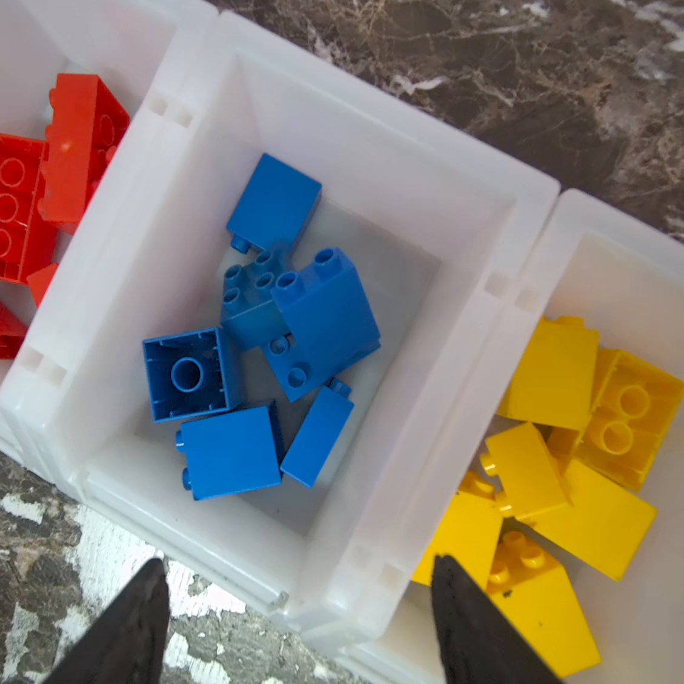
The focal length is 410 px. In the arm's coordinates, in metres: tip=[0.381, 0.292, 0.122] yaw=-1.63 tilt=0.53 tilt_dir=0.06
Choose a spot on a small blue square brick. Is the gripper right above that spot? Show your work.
Small blue square brick: at (193, 360)
Spot straight below the gripper: (307, 488)
Error right in the image ≈ -0.045 m
Error up in the image ≈ 0.049 m
Image right, in the arm's axes = (cos(yaw), sin(yaw)) = (cos(-1.63), sin(-1.63)) = (-0.059, -0.998)
Image up, in the arm's axes = (-sin(yaw), cos(yaw)) = (0.998, -0.059)
Move = error right × image right + error up × image up = -0.045 × (-0.059, -0.998) + 0.049 × (0.998, -0.059) = (0.052, 0.042) m
Goal = tip + move = (0.381, 0.292) + (0.052, 0.042) = (0.433, 0.334) m
Distance to move = √(0.052² + 0.042²) = 0.067 m
Lined up (within 0.02 m)? 0.067 ≥ 0.02, so no
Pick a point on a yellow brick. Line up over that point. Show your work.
Yellow brick: at (549, 394)
Spot straight below the gripper: (307, 488)
Error right in the image ≈ 0.098 m
Error up in the image ≈ 0.037 m
Image right, in the arm's axes = (cos(yaw), sin(yaw)) = (cos(-1.63), sin(-1.63)) = (-0.059, -0.998)
Image up, in the arm's axes = (-sin(yaw), cos(yaw)) = (0.998, -0.059)
Move = error right × image right + error up × image up = 0.098 × (-0.059, -0.998) + 0.037 × (0.998, -0.059) = (0.031, -0.100) m
Goal = tip + move = (0.381, 0.292) + (0.031, -0.100) = (0.412, 0.192) m
Distance to move = √(0.031² + (-0.100)²) = 0.105 m
Lined up to begin with (within 0.02 m)? 0.105 ≥ 0.02, so no
